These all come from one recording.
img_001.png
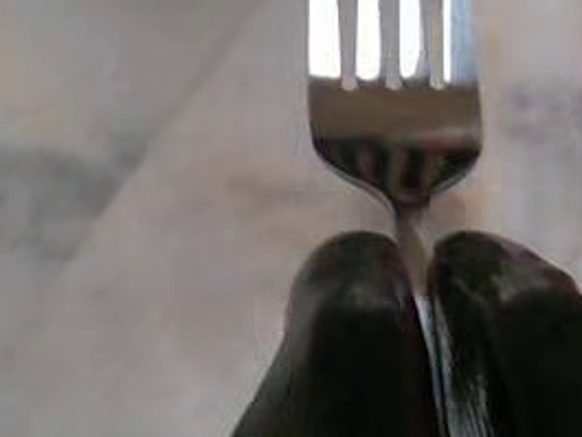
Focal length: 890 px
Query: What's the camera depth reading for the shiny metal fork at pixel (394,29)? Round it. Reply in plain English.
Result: The camera is 12 centimetres from the shiny metal fork at pixel (394,29).
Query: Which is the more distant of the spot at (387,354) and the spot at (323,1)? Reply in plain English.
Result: The spot at (323,1) is farther.
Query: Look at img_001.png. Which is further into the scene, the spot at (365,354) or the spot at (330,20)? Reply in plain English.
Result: The spot at (330,20) is more distant.
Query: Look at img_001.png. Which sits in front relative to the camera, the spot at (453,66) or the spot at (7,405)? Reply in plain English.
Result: The spot at (453,66) sits closer.
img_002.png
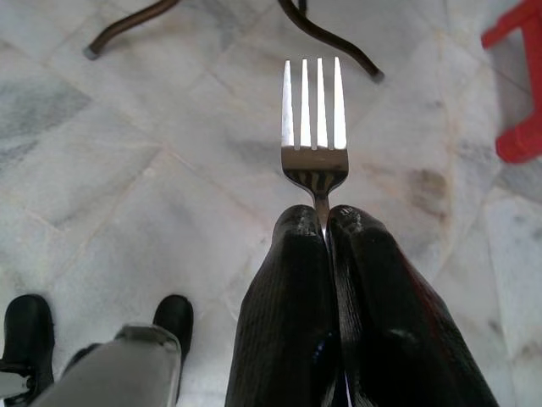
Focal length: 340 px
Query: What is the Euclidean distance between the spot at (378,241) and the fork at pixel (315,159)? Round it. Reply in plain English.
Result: Approximately 5 centimetres.
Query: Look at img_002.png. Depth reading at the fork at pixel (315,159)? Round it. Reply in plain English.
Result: It's 12 centimetres away.
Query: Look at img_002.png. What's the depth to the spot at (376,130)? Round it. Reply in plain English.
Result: The camera is 77 centimetres from the spot at (376,130).
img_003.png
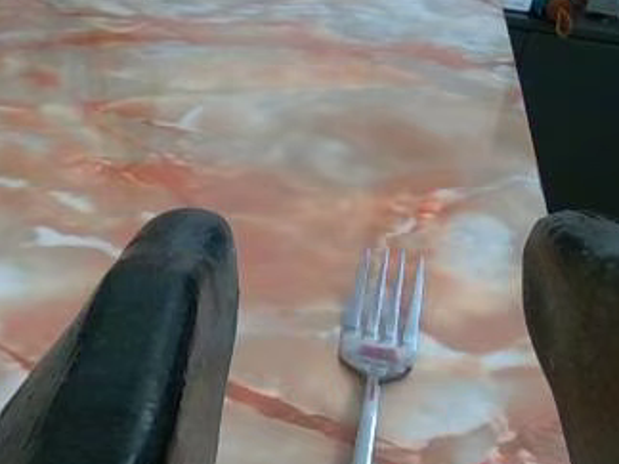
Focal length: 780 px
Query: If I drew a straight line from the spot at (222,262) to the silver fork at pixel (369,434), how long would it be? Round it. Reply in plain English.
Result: 13 centimetres or so.
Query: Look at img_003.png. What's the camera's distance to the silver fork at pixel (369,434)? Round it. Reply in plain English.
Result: That's 21 centimetres.
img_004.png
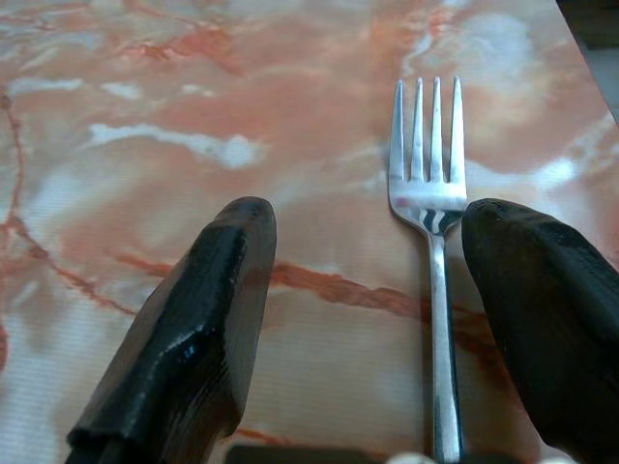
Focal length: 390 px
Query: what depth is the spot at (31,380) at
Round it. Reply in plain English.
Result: It's roughly 10 centimetres from the lens.
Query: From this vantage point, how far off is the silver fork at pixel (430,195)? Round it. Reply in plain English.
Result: It's 12 centimetres away.
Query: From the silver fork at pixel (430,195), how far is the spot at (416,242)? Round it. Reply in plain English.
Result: Roughly 2 centimetres in a straight line.
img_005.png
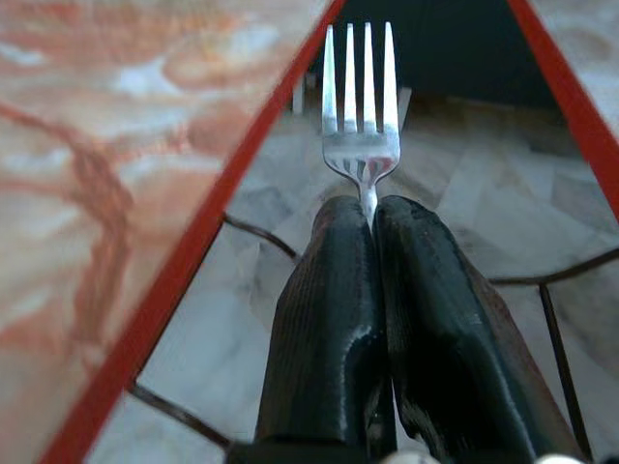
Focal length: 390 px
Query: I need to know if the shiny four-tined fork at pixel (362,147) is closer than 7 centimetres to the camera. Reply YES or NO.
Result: NO.
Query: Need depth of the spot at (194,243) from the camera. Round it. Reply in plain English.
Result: 14 centimetres, roughly.
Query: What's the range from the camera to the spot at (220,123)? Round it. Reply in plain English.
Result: About 18 centimetres from the camera.
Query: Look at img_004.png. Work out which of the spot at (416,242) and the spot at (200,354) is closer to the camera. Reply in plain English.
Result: It's the spot at (200,354).
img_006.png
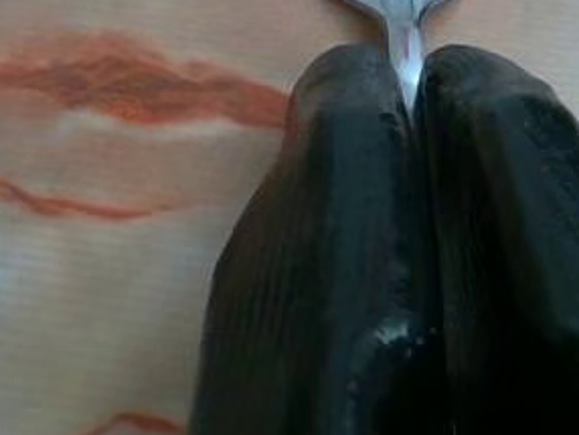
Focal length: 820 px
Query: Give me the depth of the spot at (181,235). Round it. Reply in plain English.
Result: Its depth is about 10 centimetres.
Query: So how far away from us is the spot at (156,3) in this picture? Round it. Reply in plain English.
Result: Roughly 11 centimetres from the viewpoint.
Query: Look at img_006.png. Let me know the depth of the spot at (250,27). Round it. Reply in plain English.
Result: Estimated at 11 centimetres.
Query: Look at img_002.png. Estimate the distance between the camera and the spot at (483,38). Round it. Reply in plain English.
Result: 86 centimetres, roughly.
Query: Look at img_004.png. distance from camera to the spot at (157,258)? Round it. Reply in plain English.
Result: Approximately 12 centimetres.
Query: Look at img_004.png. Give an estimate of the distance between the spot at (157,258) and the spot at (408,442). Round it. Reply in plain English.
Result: About 8 centimetres, straight-line.
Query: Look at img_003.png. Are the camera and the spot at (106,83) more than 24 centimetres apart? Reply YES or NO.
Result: YES.
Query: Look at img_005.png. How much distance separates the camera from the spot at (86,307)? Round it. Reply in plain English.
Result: Depth: 12 centimetres.
